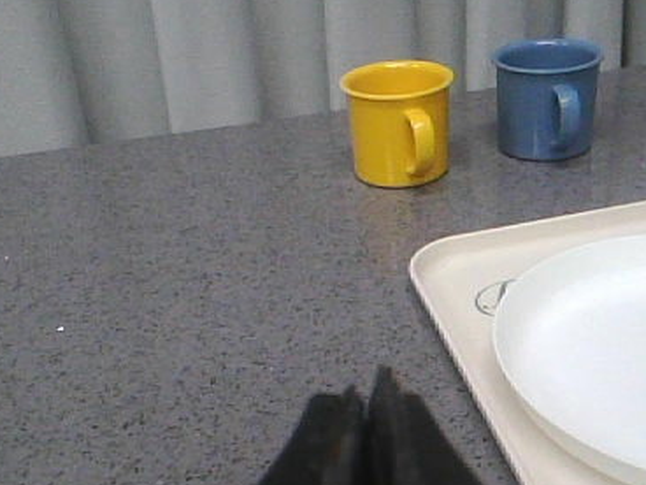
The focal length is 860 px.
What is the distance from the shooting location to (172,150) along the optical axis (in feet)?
2.310

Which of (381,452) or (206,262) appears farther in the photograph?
(206,262)

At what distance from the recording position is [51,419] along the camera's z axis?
0.404 metres

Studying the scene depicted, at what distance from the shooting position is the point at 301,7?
2.371 feet

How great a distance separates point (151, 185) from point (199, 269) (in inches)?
5.77

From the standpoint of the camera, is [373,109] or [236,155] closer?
[373,109]

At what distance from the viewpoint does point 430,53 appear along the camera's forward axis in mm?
766

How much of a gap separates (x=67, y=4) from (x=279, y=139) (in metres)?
0.193

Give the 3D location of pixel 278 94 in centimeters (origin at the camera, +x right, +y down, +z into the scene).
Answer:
(-3.8, -12.8, 75.1)

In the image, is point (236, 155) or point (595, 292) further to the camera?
point (236, 155)

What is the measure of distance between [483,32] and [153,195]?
1.069 ft

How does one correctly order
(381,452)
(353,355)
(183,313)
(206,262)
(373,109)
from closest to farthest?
(381,452), (353,355), (183,313), (206,262), (373,109)

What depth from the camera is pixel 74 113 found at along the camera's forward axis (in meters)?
0.718

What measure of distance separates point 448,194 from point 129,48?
0.988 ft

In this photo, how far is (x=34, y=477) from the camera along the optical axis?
37.0cm

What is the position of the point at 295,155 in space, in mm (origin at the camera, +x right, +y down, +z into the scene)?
(-21, -67, 671)

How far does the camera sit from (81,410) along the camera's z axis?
1.336 feet

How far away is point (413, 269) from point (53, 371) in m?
0.192

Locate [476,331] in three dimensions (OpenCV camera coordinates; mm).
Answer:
(78, 45, 430)

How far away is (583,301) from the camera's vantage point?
44.0 cm

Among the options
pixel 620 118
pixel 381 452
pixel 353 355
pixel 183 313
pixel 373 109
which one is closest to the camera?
pixel 381 452

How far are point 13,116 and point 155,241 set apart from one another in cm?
22.3

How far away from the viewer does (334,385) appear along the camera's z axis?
1.352 ft
